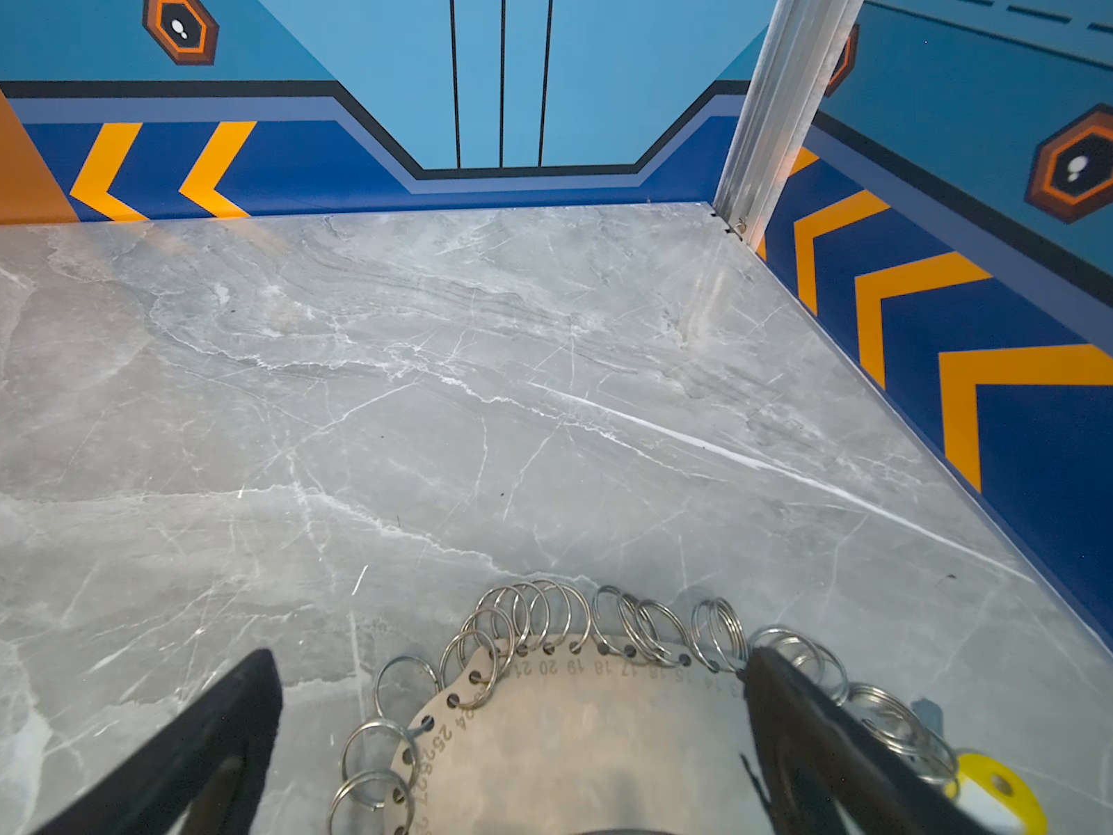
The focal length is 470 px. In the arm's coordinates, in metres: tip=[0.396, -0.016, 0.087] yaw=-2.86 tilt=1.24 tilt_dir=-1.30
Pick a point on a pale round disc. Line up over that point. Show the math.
Pale round disc: pixel (581, 738)
Going straight down, the gripper lands at: (500, 753)
Gap right in the image ≈ 0.027 m
Gap up in the image ≈ 0.003 m
Image right, in the arm's axes = (cos(yaw), sin(yaw)) = (cos(-2.86), sin(-2.86)) = (-0.961, -0.278)
Image up, in the arm's axes = (-sin(yaw), cos(yaw)) = (0.278, -0.961)
Move = gap right × image right + gap up × image up = 0.027 × (-0.961, -0.278) + 0.003 × (0.278, -0.961) = (-0.025, -0.010) m
Target = tip + move = (0.396, -0.016) + (-0.025, -0.010) = (0.371, -0.026) m
Length of the move = √((-0.025)² + (-0.010)²) = 0.027 m
Lined up before the move (within 0.02 m)? 0.027 ≥ 0.02, so no
